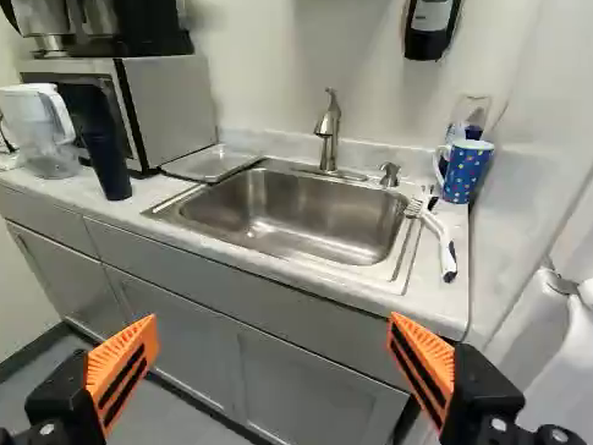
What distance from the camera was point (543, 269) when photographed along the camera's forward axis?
26.3cm

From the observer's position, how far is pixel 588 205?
0.227 metres

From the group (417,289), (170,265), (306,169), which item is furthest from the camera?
(306,169)

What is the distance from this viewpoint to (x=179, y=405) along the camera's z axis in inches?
40.80

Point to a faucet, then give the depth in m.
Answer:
[328,133], 0.883 m

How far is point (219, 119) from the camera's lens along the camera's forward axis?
1146 millimetres

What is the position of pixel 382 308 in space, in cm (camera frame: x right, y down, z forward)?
(13.9, 14.2, 47.6)

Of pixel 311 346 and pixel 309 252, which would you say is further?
pixel 309 252

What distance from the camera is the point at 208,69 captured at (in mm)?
1073

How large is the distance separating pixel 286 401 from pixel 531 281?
0.662m

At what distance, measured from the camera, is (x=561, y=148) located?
0.312 m

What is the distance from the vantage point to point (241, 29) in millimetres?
983

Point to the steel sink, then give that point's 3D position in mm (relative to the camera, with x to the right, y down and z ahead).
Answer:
(290, 213), at (-22, -27, 985)

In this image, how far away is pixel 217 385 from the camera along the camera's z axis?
86.0cm

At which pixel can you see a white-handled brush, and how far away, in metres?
(441, 239), 0.622 metres

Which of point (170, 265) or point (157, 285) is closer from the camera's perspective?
point (170, 265)

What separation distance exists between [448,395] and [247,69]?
3.615 ft

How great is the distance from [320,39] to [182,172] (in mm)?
560

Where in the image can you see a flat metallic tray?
(213, 161)

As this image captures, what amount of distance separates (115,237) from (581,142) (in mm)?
849

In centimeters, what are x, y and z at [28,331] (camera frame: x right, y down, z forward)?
(-121.2, 49.1, 116.6)
